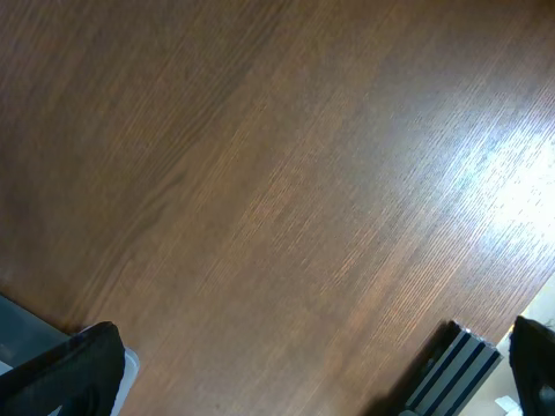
[request] Am I right that the spot at 141,394 is closer to the camera than the spot at 52,59, or not?
(a) Yes
(b) No
[reply] b
[request] Am I right that the spot at 170,232 is closer to the camera than the spot at 524,348, or not?
(a) Yes
(b) No
[reply] b
[request] Am I right that the spot at 513,162 is closer to the camera than the spot at 66,358, or not?
(a) No
(b) Yes
[reply] a
[request] Tell me the distance from the camera to the spot at 103,309.
(a) 167 cm
(b) 40 cm
(c) 82 cm
(d) 20 cm
[reply] b
